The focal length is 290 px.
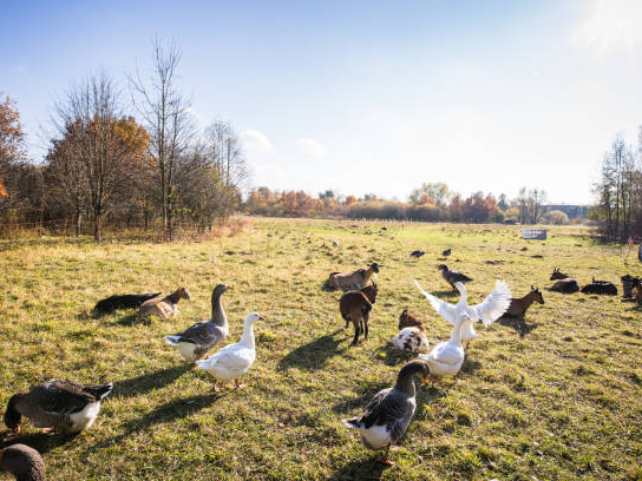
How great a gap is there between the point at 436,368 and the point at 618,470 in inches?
101

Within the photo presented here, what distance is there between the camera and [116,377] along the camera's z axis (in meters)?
5.66

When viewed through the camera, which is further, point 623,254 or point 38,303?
point 623,254

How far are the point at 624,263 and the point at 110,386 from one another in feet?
94.4

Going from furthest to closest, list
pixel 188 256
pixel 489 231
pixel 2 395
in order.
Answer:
pixel 489 231, pixel 188 256, pixel 2 395

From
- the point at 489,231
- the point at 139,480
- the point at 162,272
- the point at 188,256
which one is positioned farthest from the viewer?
the point at 489,231

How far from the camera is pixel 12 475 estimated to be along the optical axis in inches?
146

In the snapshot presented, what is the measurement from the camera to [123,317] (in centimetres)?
820

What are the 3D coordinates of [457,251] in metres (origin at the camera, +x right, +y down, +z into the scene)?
(11.41, 0.95, 24.32)

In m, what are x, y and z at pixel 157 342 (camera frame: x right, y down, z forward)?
(-3.83, 2.40, 6.96)

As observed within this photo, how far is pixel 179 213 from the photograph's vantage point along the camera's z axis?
26.6 m

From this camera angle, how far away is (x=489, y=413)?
498cm

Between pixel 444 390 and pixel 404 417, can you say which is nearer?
pixel 404 417

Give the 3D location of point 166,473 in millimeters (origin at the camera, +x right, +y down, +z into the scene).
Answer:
(-1969, 2987, 3793)

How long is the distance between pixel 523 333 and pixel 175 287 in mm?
11634

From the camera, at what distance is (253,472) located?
12.7 feet

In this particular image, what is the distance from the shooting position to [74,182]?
22.1 m

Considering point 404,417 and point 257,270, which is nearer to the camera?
point 404,417

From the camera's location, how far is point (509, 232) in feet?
153

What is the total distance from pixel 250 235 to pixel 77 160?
46.6 ft

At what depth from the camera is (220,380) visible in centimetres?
544

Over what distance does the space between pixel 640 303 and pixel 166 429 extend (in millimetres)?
15866

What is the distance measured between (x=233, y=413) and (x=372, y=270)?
27.3 feet
